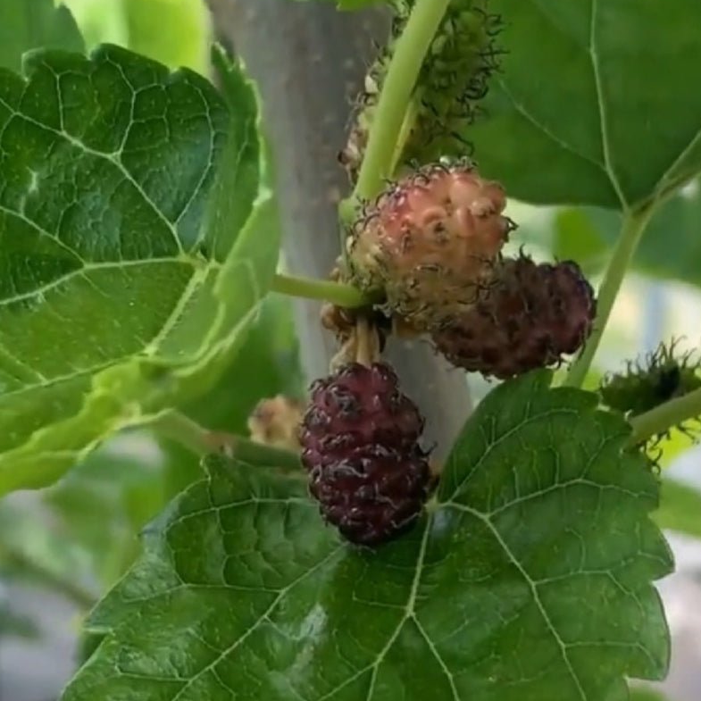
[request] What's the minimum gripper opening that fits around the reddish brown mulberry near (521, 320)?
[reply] 1.1 centimeters
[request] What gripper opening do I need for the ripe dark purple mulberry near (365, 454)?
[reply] 1.2 centimeters
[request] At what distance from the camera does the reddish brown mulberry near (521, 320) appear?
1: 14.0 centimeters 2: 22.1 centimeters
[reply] 2
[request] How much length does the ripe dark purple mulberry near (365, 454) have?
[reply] 1.8 centimeters
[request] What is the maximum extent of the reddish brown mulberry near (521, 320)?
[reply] 1.7 centimeters
